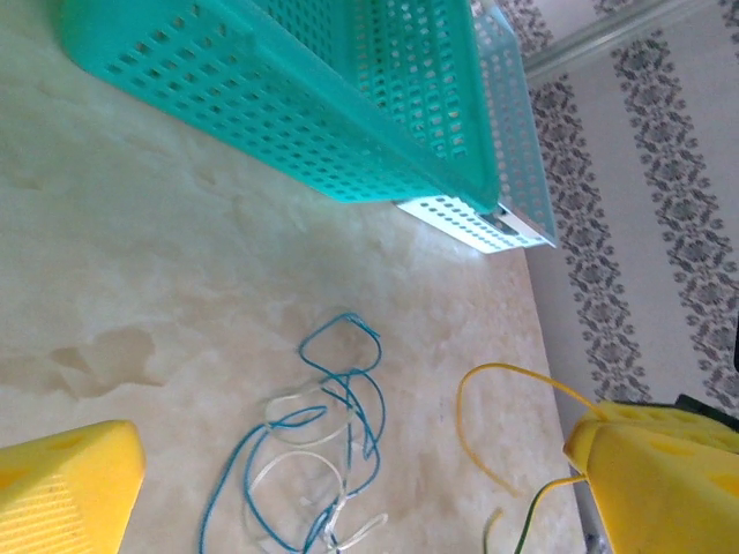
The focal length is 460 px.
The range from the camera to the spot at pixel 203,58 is 18 centimetres.
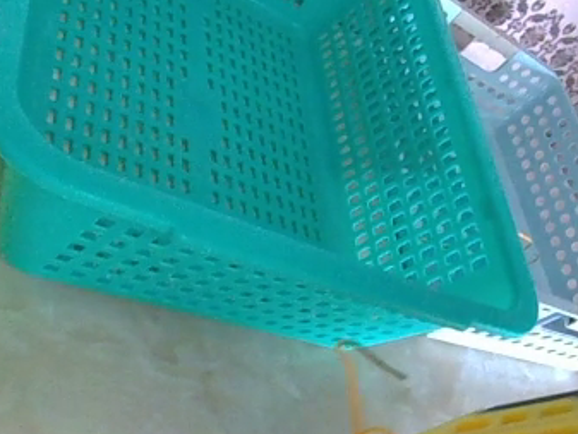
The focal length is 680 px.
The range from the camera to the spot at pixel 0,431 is 25 centimetres.
